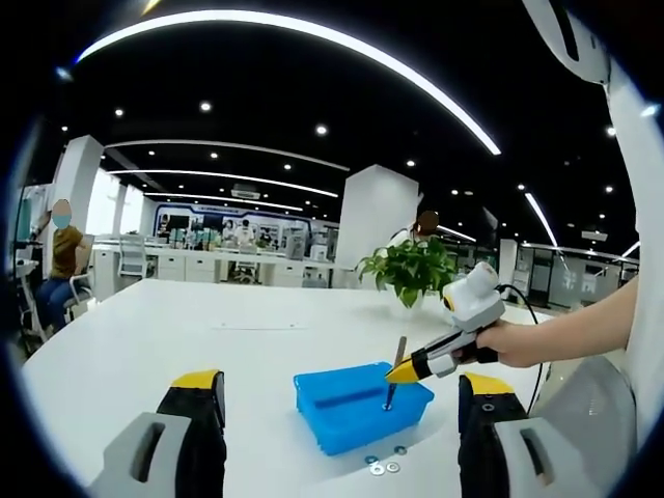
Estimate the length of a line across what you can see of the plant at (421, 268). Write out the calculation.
True span ≈ 31.3 cm
Opposite edges: (375, 283), (451, 260)
Span in pixels = √((451 − 375)² + (283 − 260)²) = 79 px
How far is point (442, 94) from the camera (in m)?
1.310
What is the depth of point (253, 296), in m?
0.867
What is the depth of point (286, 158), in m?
3.646
